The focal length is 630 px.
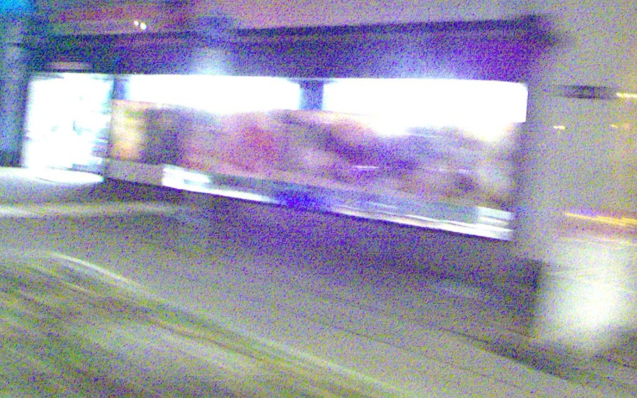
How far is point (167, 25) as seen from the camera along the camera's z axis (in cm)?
1258

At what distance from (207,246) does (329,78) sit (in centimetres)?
373

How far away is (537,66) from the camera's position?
8834 mm

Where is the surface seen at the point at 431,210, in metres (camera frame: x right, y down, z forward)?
(1.78, 0.17, 9.80)

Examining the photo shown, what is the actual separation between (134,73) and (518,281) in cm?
908

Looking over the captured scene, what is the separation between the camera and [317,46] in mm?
10898

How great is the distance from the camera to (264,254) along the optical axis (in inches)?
345

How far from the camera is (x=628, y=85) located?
826 cm

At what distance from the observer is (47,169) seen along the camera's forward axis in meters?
16.5

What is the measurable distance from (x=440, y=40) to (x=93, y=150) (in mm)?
11084

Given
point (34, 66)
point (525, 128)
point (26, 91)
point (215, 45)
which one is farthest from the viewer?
point (26, 91)

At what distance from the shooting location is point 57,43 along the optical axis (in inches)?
582

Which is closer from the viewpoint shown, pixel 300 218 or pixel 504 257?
pixel 504 257

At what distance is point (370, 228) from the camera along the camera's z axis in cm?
1022

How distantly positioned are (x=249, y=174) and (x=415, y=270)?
4.06 meters

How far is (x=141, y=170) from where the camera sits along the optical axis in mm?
13648

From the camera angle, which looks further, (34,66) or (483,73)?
(34,66)

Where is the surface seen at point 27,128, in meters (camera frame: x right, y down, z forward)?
(-7.04, -1.69, 16.04)

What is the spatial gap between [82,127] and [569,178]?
40.0 feet

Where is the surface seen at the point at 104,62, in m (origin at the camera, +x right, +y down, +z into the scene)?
(-4.70, -2.92, 14.29)

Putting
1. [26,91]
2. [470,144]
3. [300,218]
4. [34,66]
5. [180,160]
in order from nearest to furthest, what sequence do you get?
1. [470,144]
2. [300,218]
3. [180,160]
4. [34,66]
5. [26,91]

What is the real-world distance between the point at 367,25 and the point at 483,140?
2574 mm

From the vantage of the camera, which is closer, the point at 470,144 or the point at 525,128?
the point at 525,128
